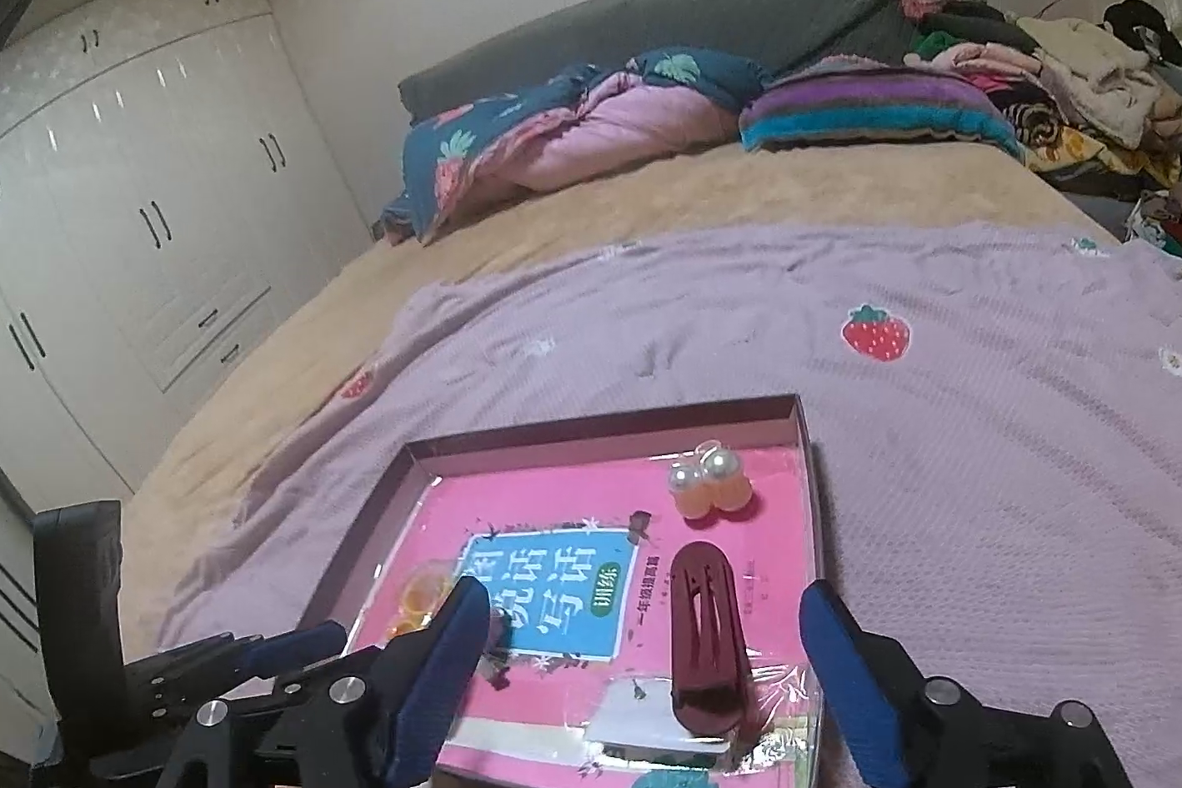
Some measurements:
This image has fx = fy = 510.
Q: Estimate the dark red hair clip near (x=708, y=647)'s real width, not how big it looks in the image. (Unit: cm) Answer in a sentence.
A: Side to side, the width of the dark red hair clip near (x=708, y=647) is about 3.3 centimetres.
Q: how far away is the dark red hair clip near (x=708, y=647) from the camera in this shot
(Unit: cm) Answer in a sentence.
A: The distance from the camera to the dark red hair clip near (x=708, y=647) is 21.2 centimetres.
